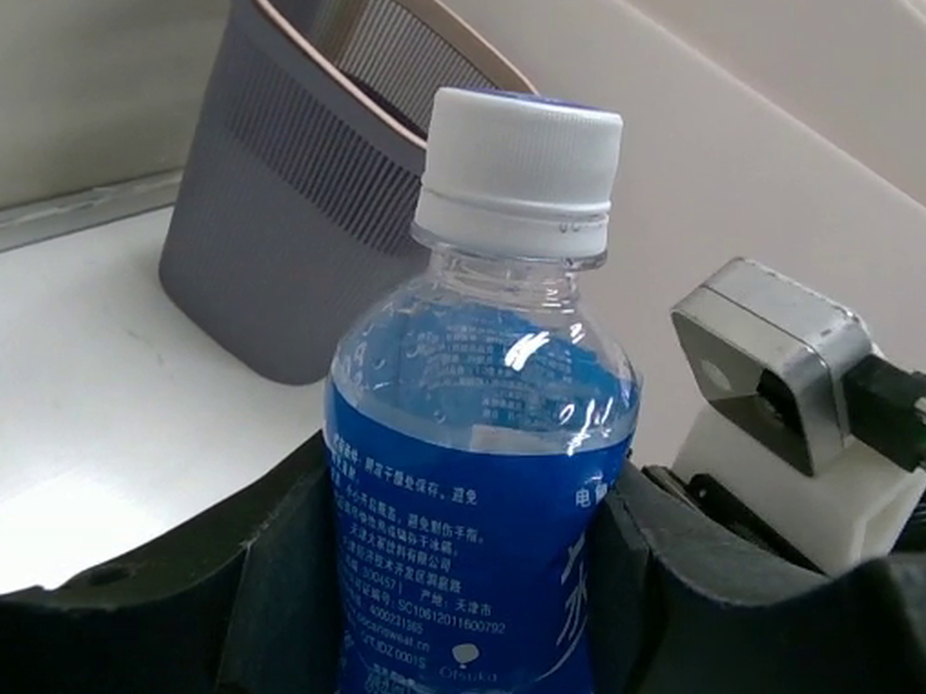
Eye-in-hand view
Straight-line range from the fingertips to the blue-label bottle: 0.05 meters.
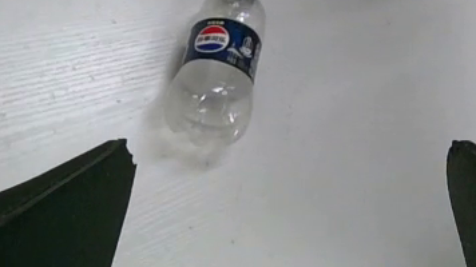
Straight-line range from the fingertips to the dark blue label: 0.25 meters.
